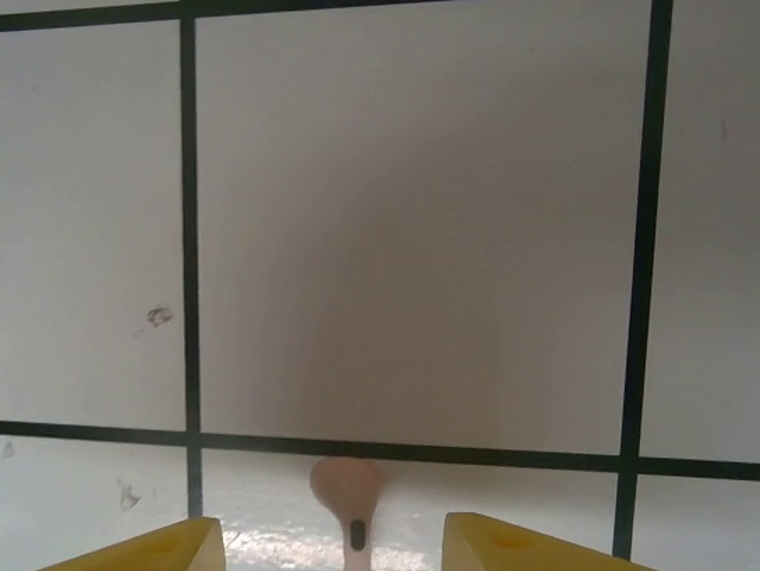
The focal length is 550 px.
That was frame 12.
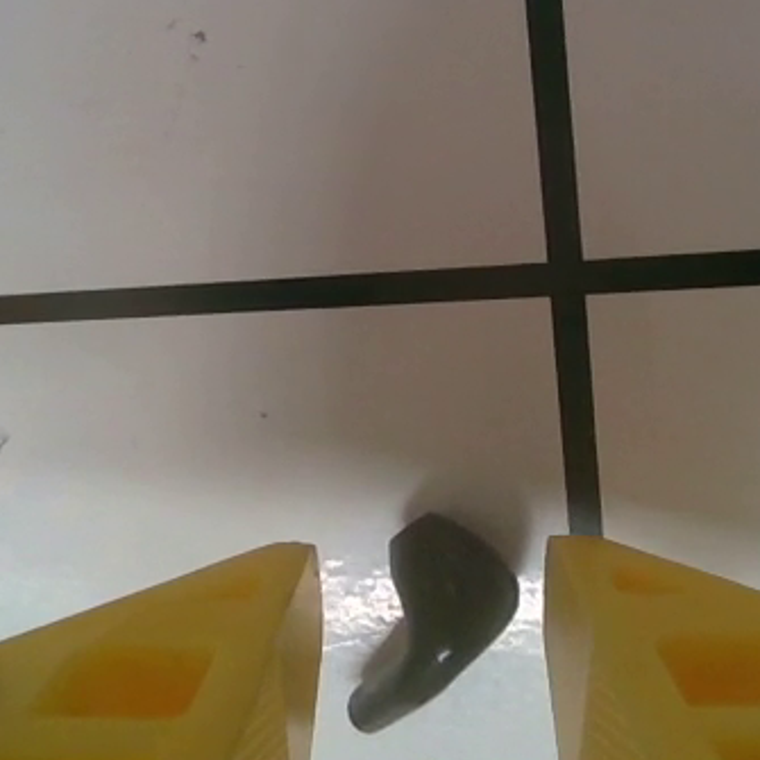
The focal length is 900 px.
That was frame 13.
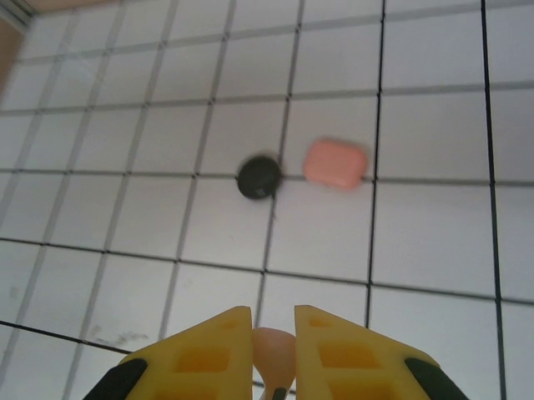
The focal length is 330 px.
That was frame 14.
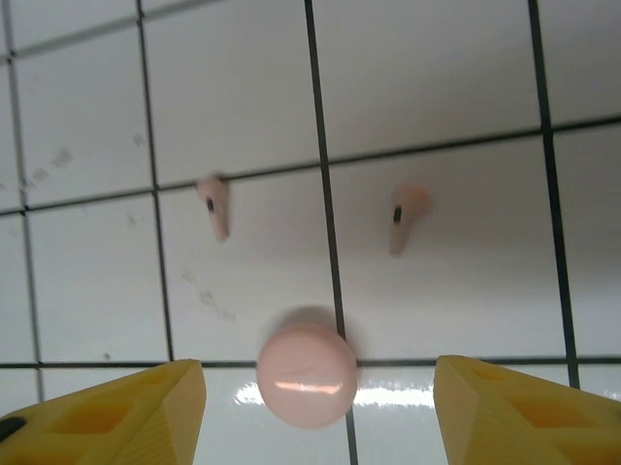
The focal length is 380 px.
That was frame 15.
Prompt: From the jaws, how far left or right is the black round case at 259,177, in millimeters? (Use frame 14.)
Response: 10 mm to the left.

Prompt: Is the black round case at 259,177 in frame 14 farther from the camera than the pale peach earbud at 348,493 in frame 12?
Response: Yes.

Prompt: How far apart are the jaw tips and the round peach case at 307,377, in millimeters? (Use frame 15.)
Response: 92 mm.

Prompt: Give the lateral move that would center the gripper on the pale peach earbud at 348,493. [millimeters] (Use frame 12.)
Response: 4 mm to the right.

